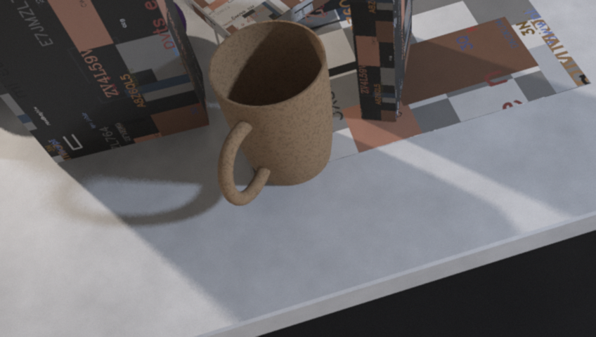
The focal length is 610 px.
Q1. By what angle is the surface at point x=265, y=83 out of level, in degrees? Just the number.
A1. 86

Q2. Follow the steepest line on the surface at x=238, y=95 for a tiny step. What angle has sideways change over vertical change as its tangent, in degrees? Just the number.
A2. 3

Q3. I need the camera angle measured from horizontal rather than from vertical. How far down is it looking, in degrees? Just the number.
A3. 55

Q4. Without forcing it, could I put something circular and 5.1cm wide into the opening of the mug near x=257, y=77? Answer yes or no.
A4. Yes

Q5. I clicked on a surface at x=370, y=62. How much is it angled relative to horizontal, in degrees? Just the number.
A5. 90

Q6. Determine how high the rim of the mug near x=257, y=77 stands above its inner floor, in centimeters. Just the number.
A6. 9.4

